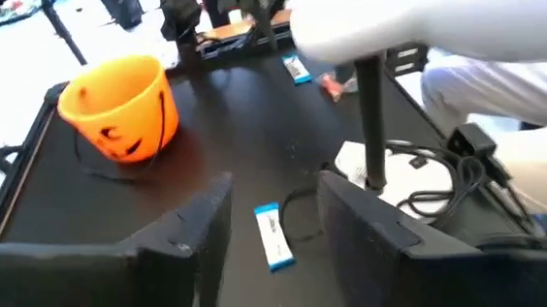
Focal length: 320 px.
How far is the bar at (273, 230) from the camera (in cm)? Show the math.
Actual size ≈ 8.7 cm
Edge pixels: (266, 204), (283, 267)
Size in the image = √((283 - 266)² + (267 - 204)²) = 65 px
Depth = focal length · actual size / size in the image = 320 · 8.7 / 65 = 42.8 cm
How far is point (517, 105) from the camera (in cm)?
73.9
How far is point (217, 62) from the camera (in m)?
0.740
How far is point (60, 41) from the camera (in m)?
3.259
